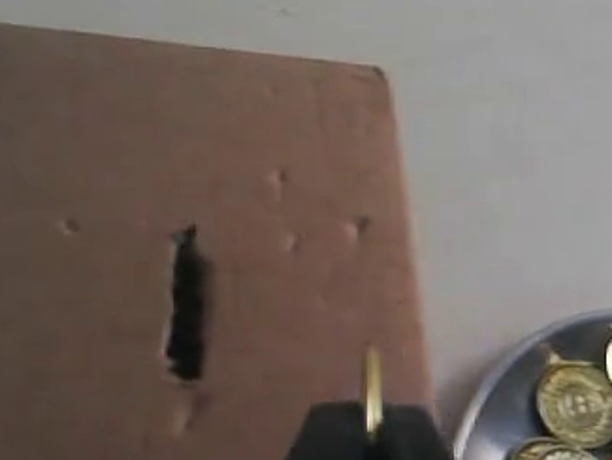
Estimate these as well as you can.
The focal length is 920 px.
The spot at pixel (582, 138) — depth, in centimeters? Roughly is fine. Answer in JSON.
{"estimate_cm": 45}

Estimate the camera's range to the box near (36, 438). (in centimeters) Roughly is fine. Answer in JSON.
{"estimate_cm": 22}

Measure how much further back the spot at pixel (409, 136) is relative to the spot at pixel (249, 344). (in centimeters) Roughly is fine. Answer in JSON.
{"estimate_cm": 19}

